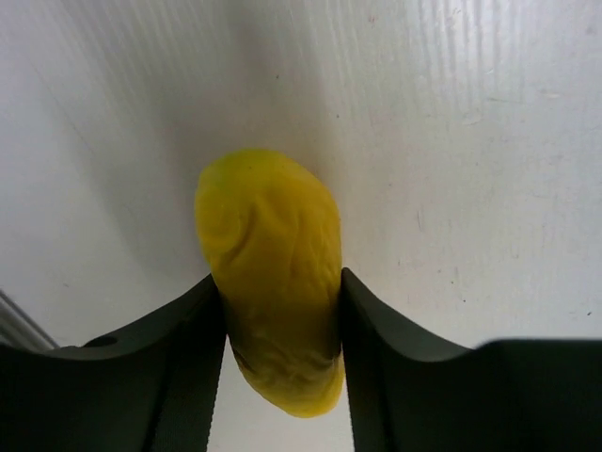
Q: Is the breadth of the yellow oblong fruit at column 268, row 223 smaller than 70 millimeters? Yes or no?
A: yes
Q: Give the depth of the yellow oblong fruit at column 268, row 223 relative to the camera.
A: approximately 10.7 centimeters
